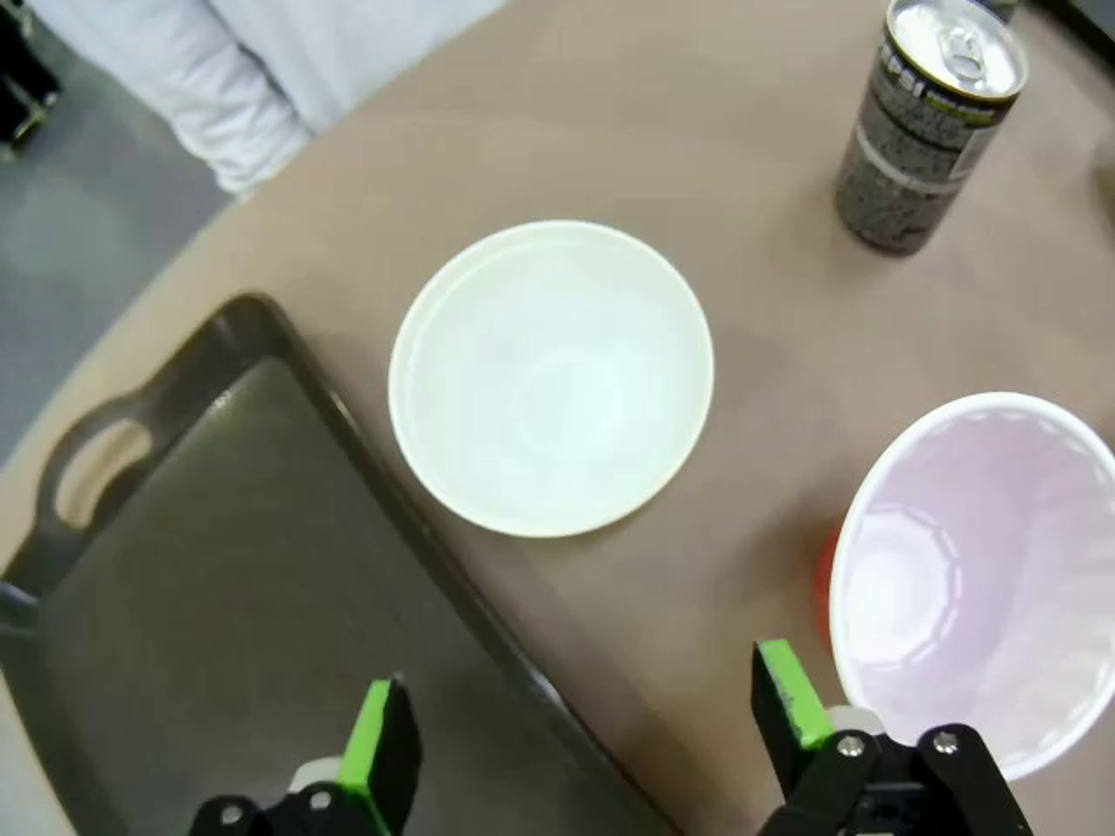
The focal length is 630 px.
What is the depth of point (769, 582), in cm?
22.9
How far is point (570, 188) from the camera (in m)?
0.281
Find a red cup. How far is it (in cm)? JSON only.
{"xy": [974, 575], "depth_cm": 20.3}
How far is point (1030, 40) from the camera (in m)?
0.265
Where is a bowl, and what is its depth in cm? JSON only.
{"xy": [549, 375], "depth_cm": 25.1}
